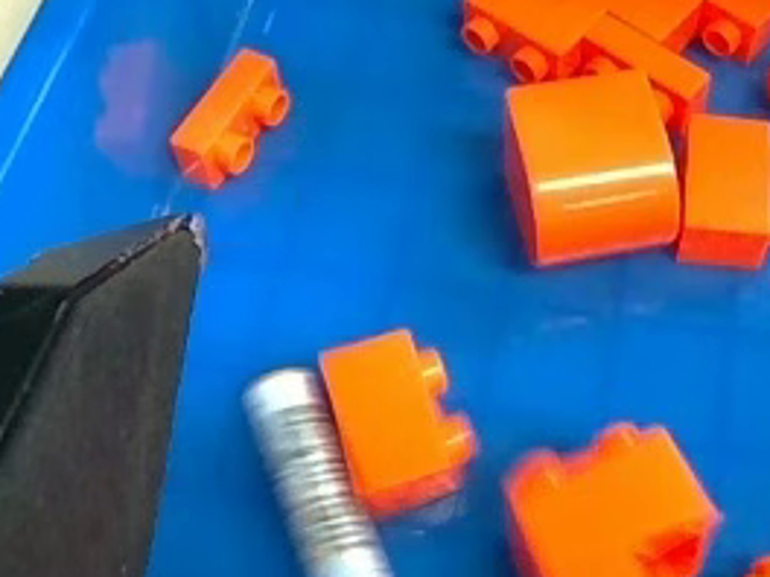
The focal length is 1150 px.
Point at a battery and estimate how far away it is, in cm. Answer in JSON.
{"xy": [319, 491], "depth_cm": 20.0}
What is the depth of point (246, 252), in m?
0.242
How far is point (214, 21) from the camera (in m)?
0.263
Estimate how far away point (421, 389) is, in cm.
20.9
